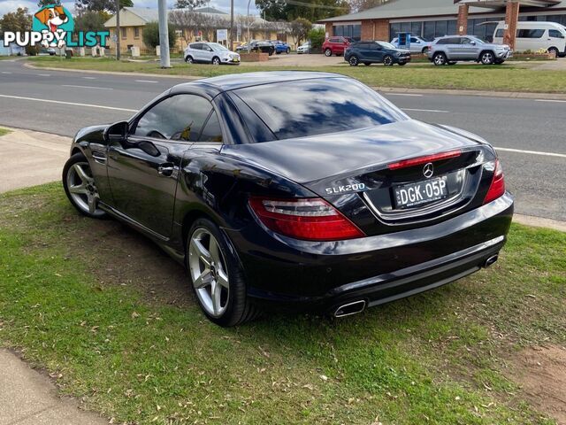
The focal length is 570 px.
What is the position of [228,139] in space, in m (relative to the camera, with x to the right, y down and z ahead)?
(-0.34, -0.46, 3.63)

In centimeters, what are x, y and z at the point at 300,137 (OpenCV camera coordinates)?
(11, -47, 362)

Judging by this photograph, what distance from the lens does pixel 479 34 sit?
45031mm

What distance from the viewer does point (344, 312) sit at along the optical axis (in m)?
3.07

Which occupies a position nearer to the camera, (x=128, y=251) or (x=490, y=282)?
(x=490, y=282)

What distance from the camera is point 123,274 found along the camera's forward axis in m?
4.39

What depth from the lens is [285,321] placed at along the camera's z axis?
360 cm

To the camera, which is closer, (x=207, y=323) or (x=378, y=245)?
(x=378, y=245)

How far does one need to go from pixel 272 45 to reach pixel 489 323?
62.5 m

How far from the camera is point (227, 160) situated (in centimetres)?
340

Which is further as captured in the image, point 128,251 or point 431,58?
point 431,58

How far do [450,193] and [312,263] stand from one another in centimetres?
96

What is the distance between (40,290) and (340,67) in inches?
1215

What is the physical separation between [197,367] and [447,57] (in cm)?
3340

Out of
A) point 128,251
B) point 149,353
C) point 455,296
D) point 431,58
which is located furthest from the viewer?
point 431,58

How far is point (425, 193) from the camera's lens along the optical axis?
3172mm

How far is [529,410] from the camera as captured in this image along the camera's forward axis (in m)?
2.76

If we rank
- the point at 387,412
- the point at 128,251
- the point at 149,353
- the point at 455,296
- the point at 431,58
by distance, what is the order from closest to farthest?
the point at 387,412
the point at 149,353
the point at 455,296
the point at 128,251
the point at 431,58

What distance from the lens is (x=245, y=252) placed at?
3150 mm

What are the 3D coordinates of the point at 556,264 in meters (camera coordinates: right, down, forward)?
(2.05, 0.39, 4.30)

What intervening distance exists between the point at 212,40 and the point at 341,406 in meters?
80.2

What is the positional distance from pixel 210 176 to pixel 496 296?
2.06m

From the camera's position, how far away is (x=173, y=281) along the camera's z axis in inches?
169
